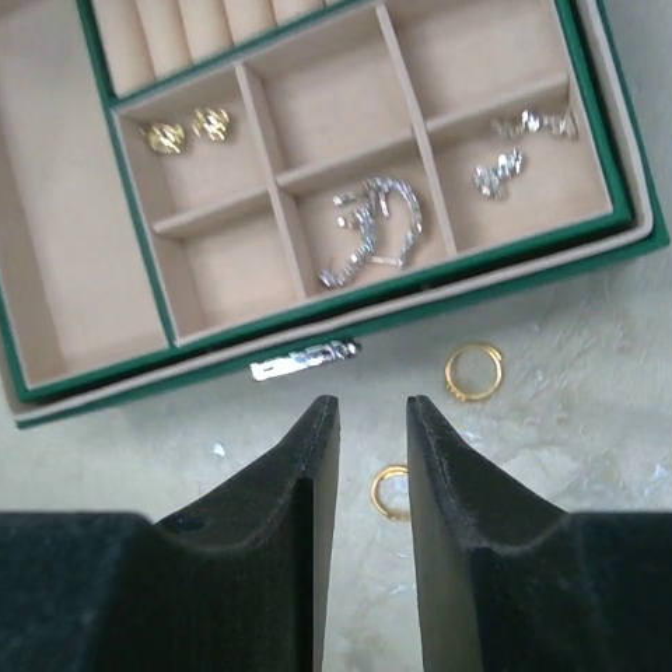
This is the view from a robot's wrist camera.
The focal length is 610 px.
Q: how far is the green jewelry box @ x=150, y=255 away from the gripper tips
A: around 10.1 cm
